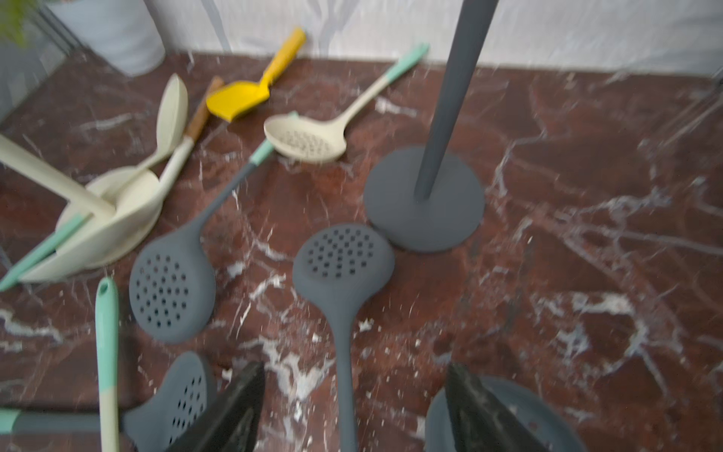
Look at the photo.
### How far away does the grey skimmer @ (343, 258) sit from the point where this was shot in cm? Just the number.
23.9

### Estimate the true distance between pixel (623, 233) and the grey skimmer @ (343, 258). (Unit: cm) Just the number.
29.8

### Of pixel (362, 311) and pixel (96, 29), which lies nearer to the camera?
pixel (362, 311)

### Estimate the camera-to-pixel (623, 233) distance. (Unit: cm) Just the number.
26.9

